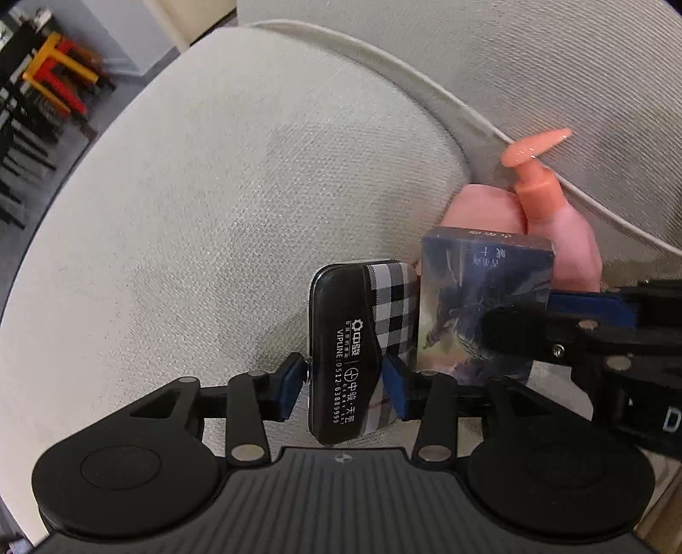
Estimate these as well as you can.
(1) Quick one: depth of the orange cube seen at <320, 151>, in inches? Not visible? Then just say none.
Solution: none
(2) Could you check if the pale sofa seat seen at <204, 222> is closer to the camera than 10 in? Not visible? Then just say none.
Solution: yes
